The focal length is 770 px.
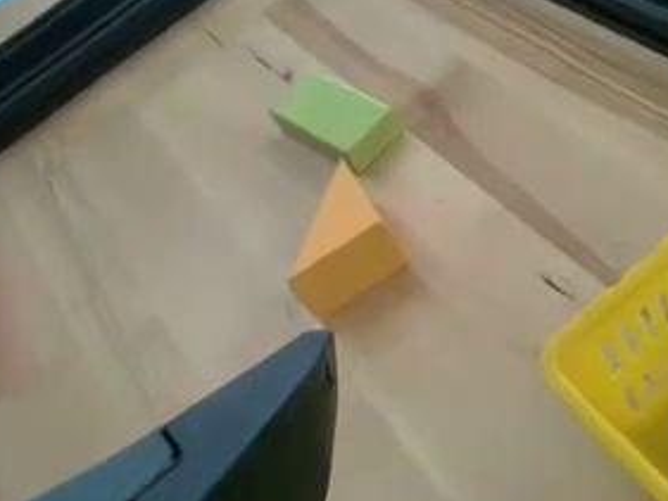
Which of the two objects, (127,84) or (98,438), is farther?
(127,84)

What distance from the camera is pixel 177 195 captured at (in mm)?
394

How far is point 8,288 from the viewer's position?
40.6 cm

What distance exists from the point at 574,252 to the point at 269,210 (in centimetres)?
14.4

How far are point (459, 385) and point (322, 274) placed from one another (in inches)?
2.64

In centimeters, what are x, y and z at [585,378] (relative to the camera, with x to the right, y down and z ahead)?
(6.8, 3.4, 20.1)

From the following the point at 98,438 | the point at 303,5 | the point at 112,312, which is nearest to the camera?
the point at 98,438

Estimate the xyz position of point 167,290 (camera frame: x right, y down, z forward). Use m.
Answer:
(-0.072, 0.018, 0.358)

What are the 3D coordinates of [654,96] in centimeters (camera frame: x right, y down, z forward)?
(13.2, -6.3, 30.2)

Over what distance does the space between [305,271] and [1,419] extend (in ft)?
0.521

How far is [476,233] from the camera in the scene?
0.301 meters

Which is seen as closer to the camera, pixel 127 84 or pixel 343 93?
pixel 343 93

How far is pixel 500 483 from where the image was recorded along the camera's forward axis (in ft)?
0.794

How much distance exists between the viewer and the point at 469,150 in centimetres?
32.8

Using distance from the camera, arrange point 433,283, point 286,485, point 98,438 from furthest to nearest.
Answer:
1. point 98,438
2. point 433,283
3. point 286,485

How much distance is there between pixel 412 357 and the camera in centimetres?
28.3

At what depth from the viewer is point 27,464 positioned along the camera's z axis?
33.3 centimetres

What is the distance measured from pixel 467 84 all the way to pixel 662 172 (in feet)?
0.352

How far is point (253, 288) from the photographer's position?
33.7cm

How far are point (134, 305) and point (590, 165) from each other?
208 mm

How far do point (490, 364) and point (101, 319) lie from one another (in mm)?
186

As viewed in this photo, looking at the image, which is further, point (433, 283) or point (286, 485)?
point (433, 283)

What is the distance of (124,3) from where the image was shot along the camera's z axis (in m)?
0.491
